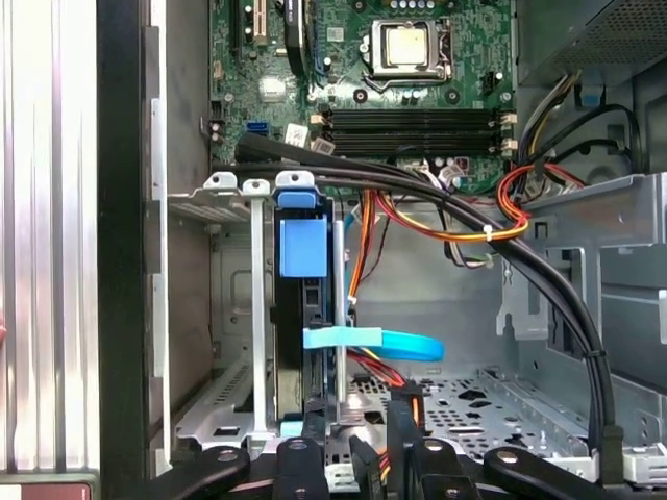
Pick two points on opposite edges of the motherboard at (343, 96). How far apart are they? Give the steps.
Actual size ~ 24.4 cm
Edges: (211, 96), (513, 96)
Size in pixels = 513 - 211 = 302 px
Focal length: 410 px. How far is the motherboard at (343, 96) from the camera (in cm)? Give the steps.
Depth = focal length * actual size / size in pixels = 410 * 24.4 / 302 = 33.1 cm
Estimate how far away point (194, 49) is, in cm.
29.3
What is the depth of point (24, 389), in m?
0.341
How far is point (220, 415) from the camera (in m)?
0.215
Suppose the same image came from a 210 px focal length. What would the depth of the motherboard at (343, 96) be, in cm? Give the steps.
Depth = focal length * actual size / size in pixels = 210 * 24.4 / 302 = 17.0 cm
